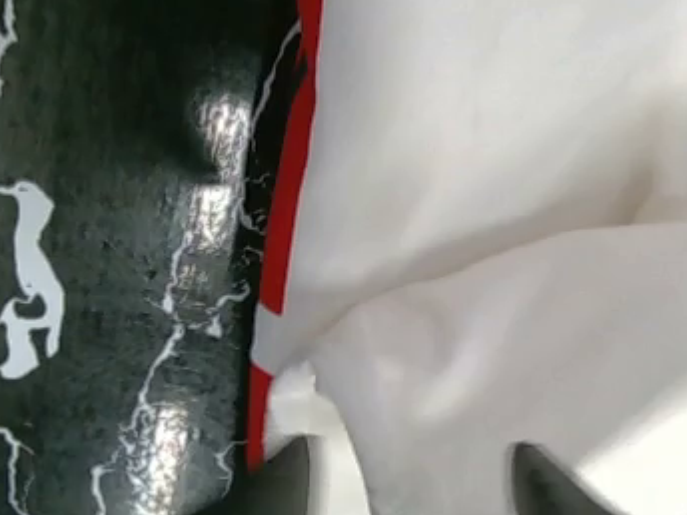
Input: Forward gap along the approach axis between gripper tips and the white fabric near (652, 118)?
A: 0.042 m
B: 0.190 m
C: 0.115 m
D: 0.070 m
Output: D
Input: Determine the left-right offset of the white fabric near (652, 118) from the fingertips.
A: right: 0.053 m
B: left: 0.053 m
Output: A
